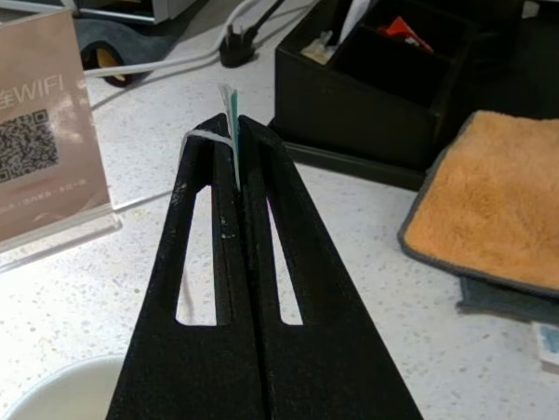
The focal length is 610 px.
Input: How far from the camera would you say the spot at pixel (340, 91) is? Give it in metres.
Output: 0.430
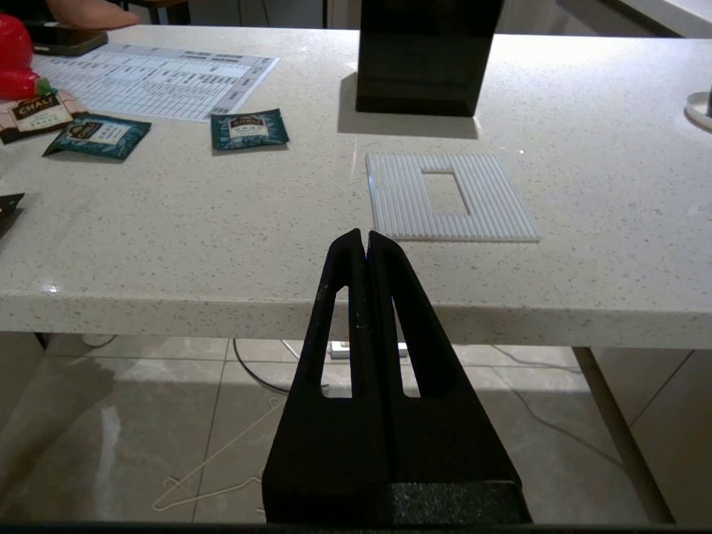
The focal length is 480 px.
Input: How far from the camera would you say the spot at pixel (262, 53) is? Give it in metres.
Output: 0.678
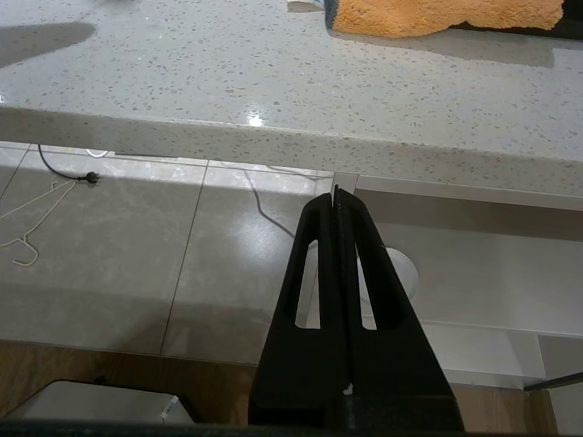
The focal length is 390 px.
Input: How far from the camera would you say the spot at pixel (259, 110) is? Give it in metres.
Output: 0.268
